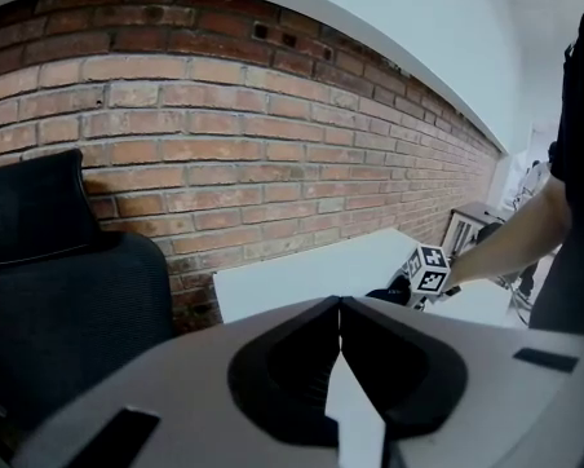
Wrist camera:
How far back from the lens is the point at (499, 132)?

959 mm

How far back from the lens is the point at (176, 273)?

529 mm

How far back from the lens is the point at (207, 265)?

561 mm

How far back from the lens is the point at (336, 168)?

598 mm

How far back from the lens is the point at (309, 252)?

696 mm

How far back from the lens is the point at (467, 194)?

1343 mm

